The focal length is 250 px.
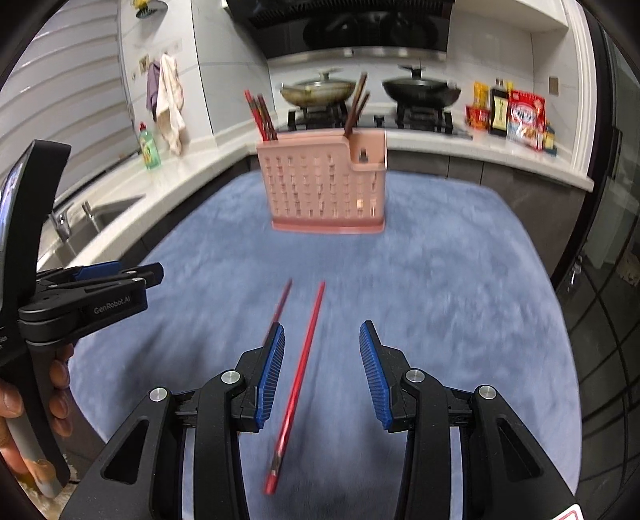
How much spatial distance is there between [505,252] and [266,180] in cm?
39.2

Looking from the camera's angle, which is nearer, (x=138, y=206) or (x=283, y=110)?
(x=138, y=206)

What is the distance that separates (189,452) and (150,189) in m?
0.687

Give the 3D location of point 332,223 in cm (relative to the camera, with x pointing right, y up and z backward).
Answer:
(1.7, 7.0, -37.6)

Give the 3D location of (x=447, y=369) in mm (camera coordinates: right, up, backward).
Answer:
(120, -96, -202)

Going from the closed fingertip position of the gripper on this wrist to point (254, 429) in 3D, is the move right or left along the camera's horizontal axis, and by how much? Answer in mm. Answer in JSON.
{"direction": "left", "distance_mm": 22}

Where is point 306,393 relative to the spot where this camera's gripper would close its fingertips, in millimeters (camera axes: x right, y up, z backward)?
(-15, -75, -75)

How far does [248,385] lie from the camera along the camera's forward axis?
0.240 feet

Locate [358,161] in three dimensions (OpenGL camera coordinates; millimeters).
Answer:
(58, 167, -358)

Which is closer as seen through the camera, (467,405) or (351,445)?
(467,405)

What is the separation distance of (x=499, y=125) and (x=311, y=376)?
3.712ft

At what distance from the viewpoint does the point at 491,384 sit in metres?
0.179

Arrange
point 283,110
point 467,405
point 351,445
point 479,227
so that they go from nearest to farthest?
point 467,405 → point 351,445 → point 479,227 → point 283,110

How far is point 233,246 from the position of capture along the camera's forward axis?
1.254ft

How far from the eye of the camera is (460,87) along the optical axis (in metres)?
0.842

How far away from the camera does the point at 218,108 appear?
0.753 meters

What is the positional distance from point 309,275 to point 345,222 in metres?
0.109

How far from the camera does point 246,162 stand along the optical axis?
80.0 cm

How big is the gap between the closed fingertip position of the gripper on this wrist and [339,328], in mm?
128

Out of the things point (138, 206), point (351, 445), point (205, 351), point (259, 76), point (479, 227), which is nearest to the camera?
point (351, 445)

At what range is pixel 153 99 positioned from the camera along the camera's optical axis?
0.625 m

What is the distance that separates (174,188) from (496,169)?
36.77 inches

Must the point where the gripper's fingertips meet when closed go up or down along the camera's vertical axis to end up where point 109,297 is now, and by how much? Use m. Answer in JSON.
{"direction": "up", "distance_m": 0.021}

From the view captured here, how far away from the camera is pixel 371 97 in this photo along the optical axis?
1026mm

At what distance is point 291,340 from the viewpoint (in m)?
0.248

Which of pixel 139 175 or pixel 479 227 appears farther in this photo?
pixel 139 175

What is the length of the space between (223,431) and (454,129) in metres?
1.005
